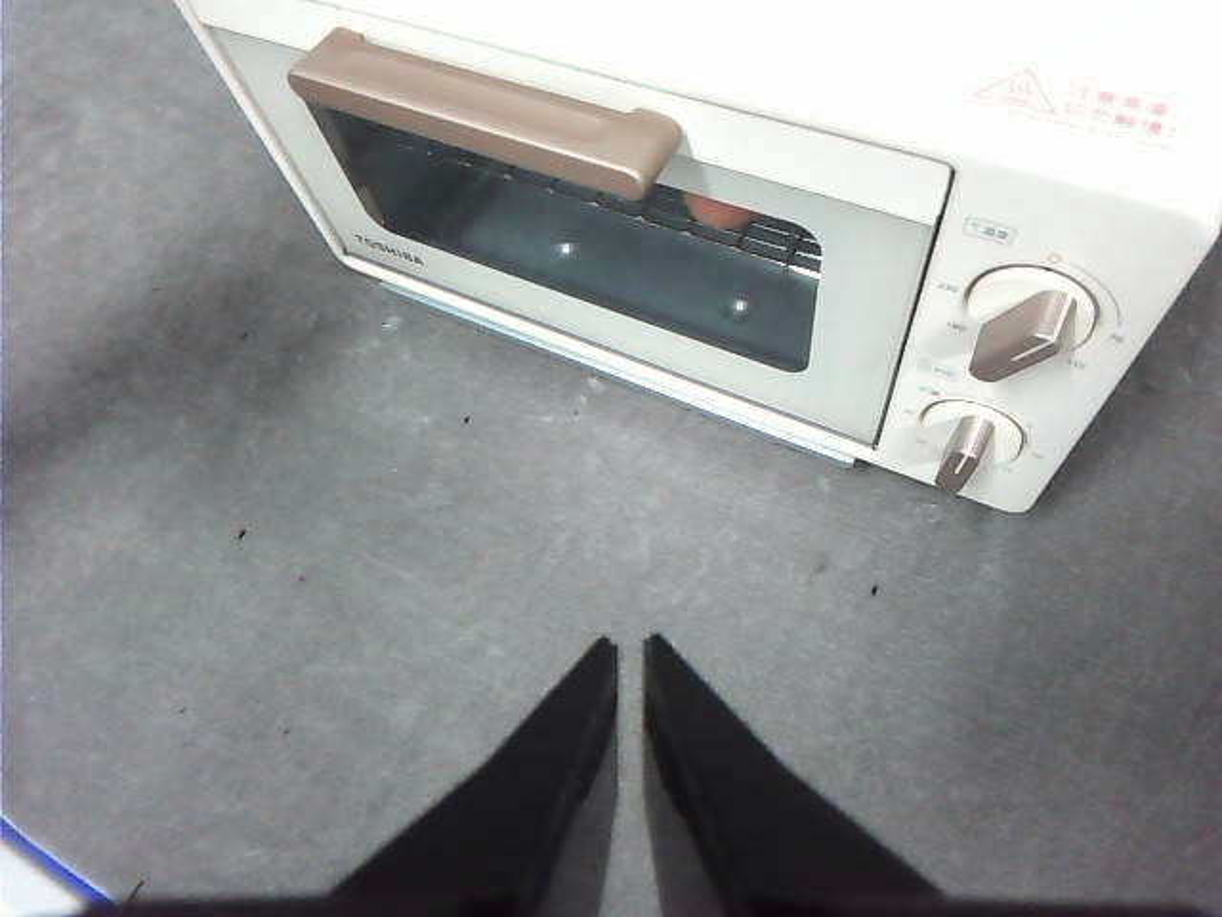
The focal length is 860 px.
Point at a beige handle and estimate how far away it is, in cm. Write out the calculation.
Location: (487, 117)
Edge pixels: (473, 152), (494, 76)
Apparent size = √((494 − 473)² + (152 − 76)²) = 79 px
True size ≈ 2.5 cm
Distance = focal length × true size / apparent size = 860 × 2.5 / 79 = 27.2 cm
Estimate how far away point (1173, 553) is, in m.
0.37
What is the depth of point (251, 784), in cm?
37.1
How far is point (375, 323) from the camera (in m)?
0.48
